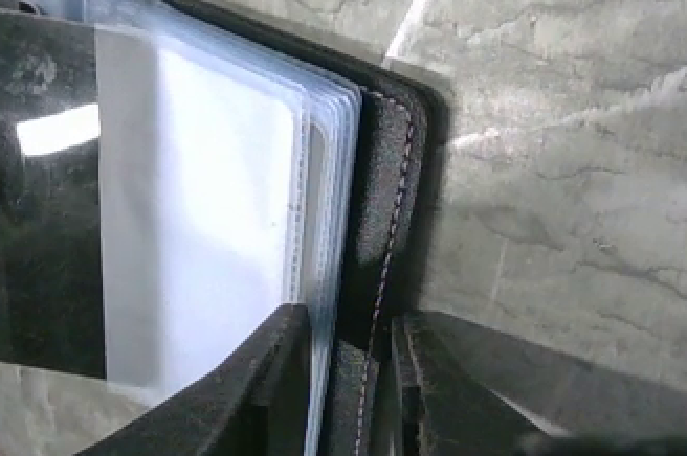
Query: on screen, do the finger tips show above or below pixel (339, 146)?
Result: below
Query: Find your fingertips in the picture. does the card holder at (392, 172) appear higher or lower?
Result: higher
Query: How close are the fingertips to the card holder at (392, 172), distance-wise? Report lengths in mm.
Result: 30
